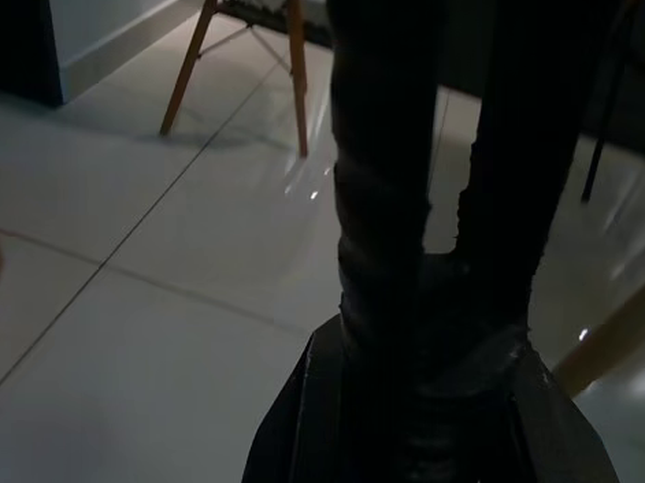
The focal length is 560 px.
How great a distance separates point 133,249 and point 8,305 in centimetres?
22.0

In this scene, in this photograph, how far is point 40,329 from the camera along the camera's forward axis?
921 mm

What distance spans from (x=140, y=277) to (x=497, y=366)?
1.023m

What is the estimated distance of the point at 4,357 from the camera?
881 millimetres

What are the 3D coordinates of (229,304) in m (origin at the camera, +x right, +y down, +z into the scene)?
(-0.168, 0.115, 1.020)

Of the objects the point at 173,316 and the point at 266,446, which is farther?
the point at 173,316

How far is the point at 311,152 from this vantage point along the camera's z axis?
1397 millimetres

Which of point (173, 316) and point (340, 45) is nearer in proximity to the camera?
point (340, 45)

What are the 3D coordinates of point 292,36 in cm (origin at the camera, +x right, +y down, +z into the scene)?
(-6.8, -46.8, 125.8)

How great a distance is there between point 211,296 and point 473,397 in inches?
38.84

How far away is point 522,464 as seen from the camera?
0.066 metres

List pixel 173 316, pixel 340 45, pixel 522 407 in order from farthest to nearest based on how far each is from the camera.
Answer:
1. pixel 173 316
2. pixel 522 407
3. pixel 340 45

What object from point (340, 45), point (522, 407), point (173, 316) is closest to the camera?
point (340, 45)

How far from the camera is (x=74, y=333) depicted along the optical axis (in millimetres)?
927

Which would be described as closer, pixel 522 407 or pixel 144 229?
pixel 522 407

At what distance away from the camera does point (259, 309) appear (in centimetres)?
102.5

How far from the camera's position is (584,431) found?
0.069m

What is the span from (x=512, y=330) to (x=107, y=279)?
3.364 ft

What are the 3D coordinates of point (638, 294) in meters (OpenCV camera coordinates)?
(0.364, 0.062, 0.612)

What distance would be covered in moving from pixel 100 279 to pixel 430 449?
101.9 centimetres

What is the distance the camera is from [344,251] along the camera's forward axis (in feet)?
0.204

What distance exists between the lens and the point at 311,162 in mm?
1370
